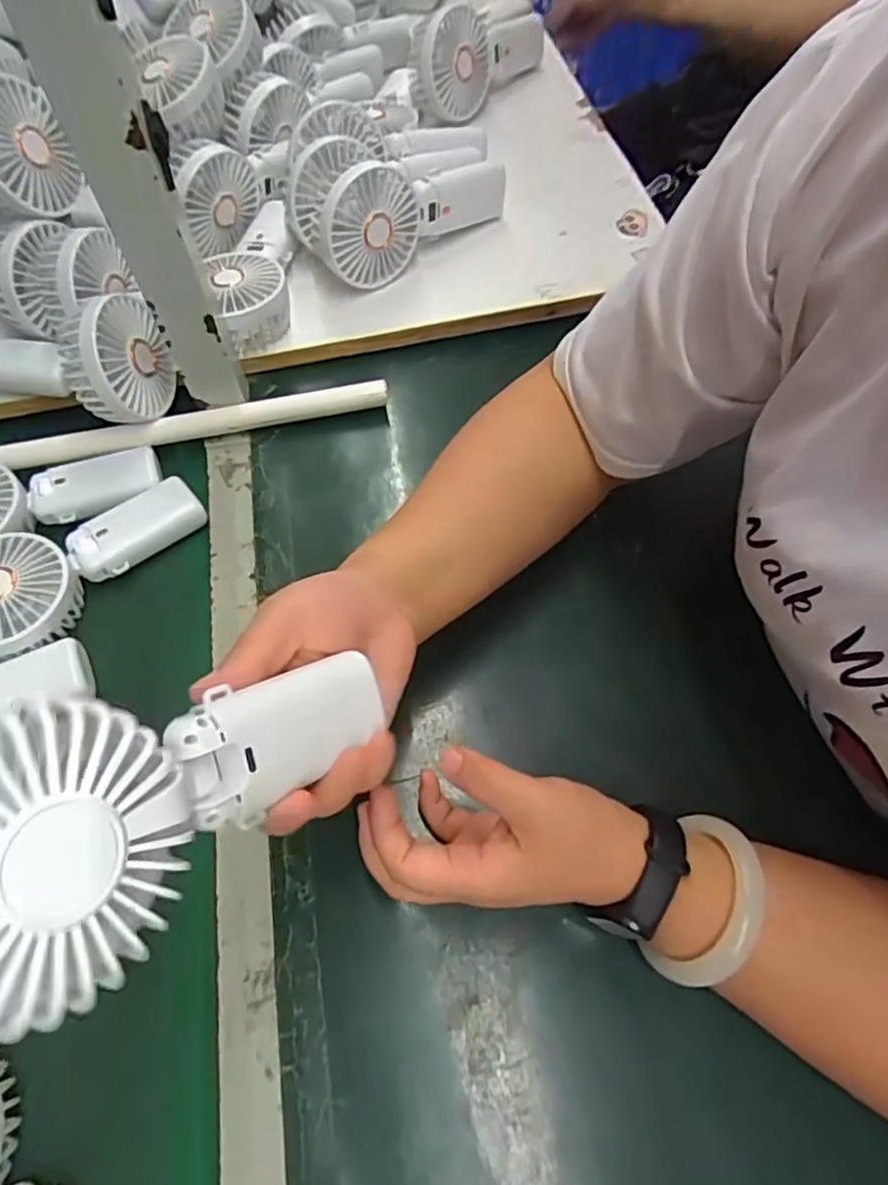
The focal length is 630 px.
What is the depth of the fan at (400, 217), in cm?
52.7
